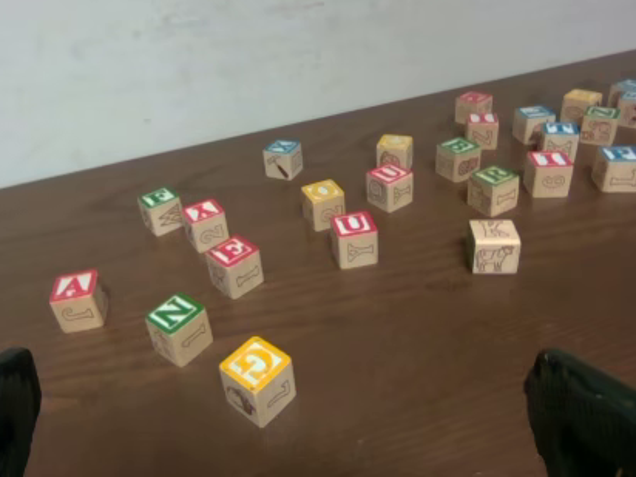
* **depth reading for the butterfly block at <77, 300>:** 14 inches
* **the cube at <176, 321> depth from viewpoint:** 12 inches
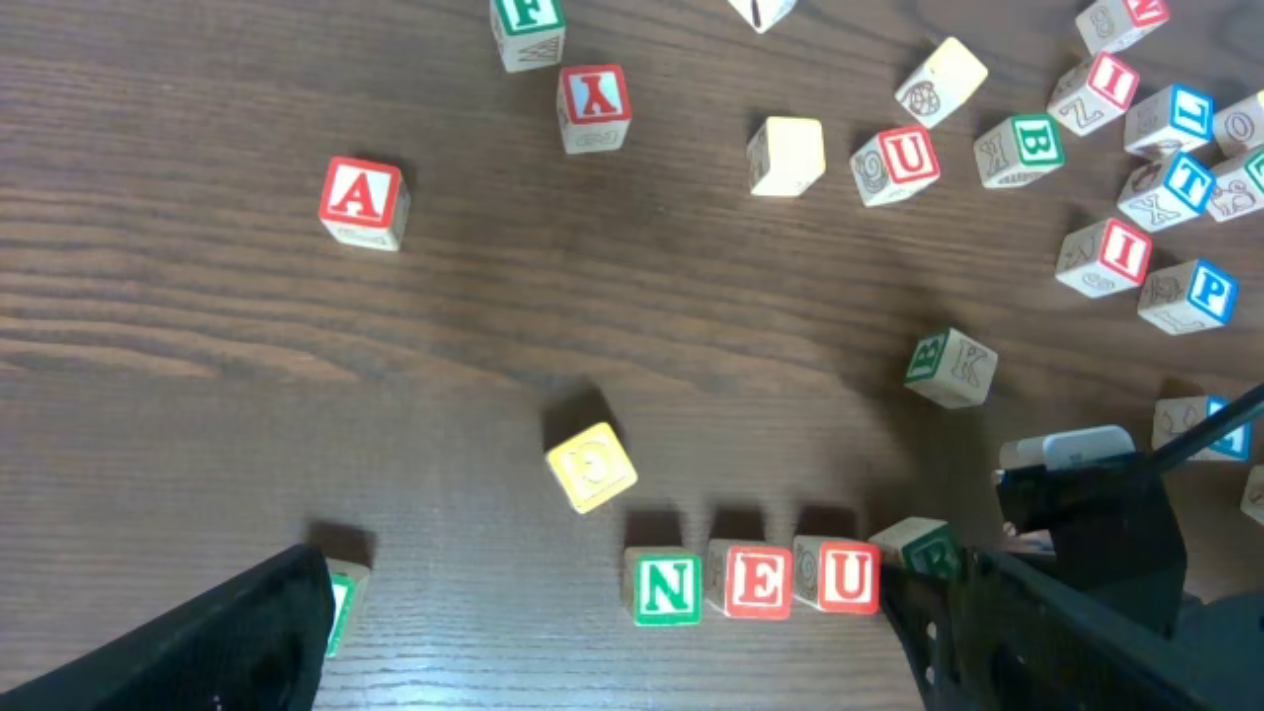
* **depth reading for the red-edged cube at <747, 591>:** 11 inches
* **the block at <589, 463> depth from viewpoint:** 11 inches
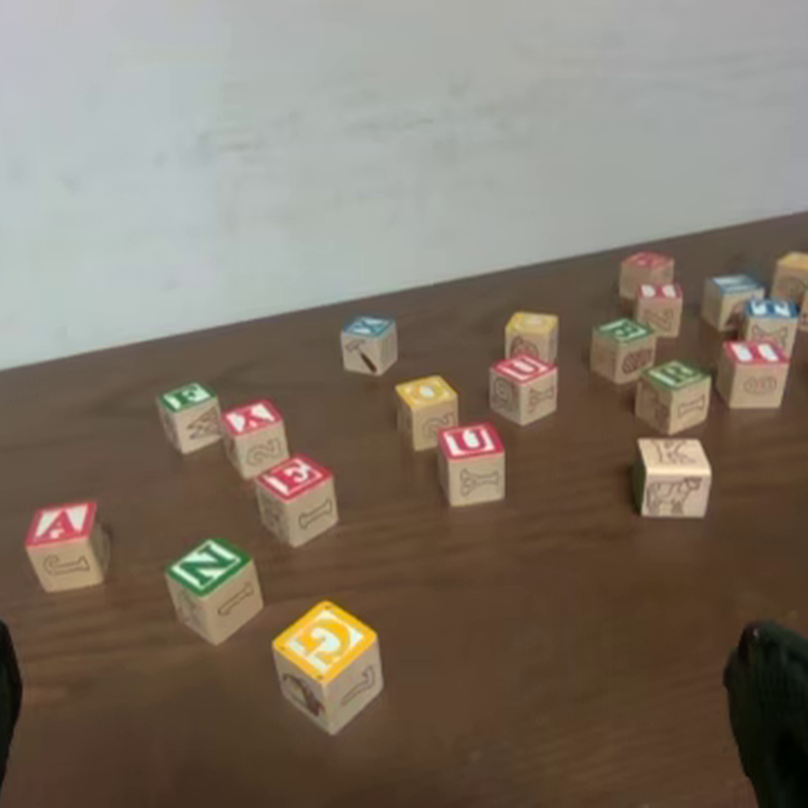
* **depth reading for the butterfly block at <70, 546>:** 14 inches
* **the cube at <214, 584> depth from viewpoint:** 12 inches
